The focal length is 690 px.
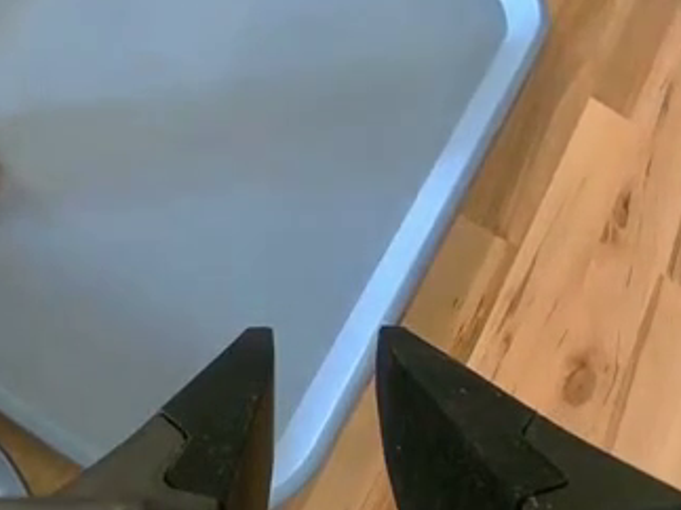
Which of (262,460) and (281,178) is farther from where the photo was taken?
(281,178)

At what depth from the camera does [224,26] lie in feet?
1.45

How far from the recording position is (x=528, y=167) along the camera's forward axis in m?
0.47

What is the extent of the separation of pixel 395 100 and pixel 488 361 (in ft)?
0.59

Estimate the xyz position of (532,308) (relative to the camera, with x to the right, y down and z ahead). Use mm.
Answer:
(116, 33, 433)

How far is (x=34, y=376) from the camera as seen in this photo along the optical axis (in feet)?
1.09

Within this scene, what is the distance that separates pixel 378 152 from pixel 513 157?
0.10 m

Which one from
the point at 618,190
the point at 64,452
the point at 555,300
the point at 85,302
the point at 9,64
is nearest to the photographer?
the point at 64,452

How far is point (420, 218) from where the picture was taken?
420 mm

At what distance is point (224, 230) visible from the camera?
39.1 centimetres

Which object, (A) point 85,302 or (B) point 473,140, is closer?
(A) point 85,302

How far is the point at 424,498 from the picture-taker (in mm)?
86

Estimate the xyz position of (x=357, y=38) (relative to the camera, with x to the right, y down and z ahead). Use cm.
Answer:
(1.1, -14.8, 46.8)

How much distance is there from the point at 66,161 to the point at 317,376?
7.39 inches

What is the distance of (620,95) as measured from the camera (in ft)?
1.70

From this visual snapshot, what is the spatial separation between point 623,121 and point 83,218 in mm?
381

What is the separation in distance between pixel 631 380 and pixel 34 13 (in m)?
0.43

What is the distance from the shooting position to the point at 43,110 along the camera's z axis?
0.39 meters

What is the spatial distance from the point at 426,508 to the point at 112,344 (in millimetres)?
296

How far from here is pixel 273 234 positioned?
0.40 m

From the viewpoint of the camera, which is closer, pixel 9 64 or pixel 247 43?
pixel 9 64

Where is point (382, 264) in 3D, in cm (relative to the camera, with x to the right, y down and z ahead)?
(2.4, 0.5, 41.0)

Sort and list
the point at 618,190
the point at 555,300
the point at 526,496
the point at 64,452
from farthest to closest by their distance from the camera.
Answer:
1. the point at 618,190
2. the point at 555,300
3. the point at 64,452
4. the point at 526,496
